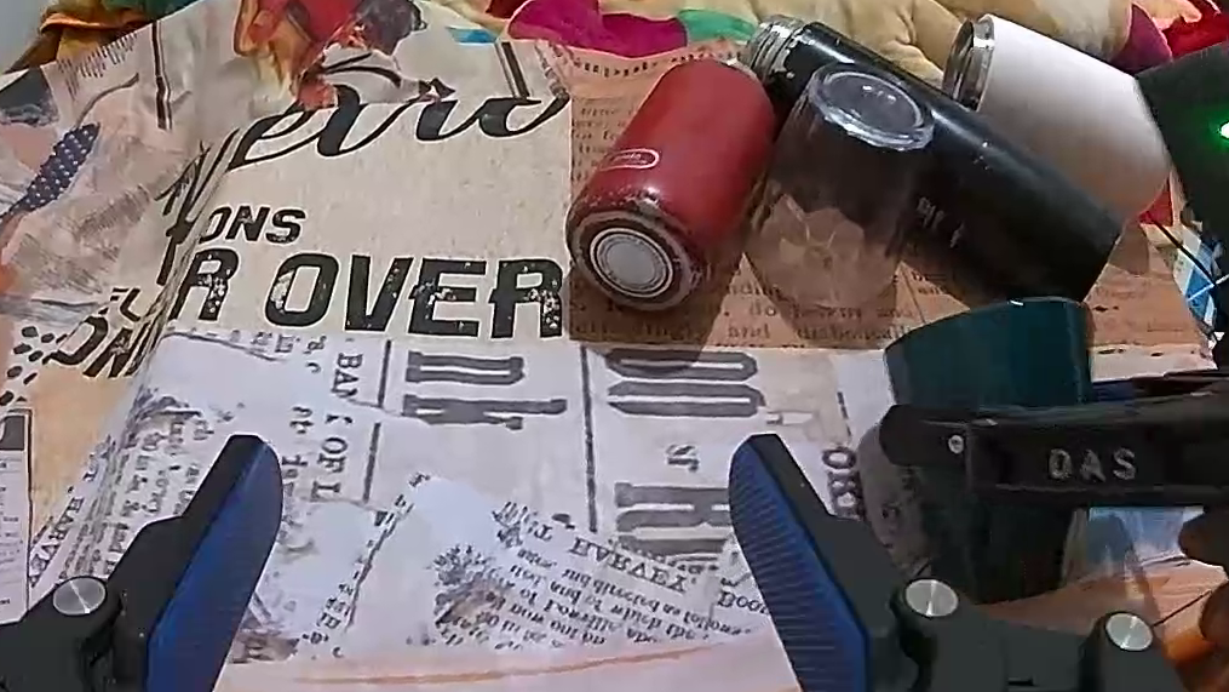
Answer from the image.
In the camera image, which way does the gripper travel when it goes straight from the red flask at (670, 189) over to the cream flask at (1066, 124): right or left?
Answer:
right
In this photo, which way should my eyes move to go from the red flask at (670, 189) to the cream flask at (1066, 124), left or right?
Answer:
right
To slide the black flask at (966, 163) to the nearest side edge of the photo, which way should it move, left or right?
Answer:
right
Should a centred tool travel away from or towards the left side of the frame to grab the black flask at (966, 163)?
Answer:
away from
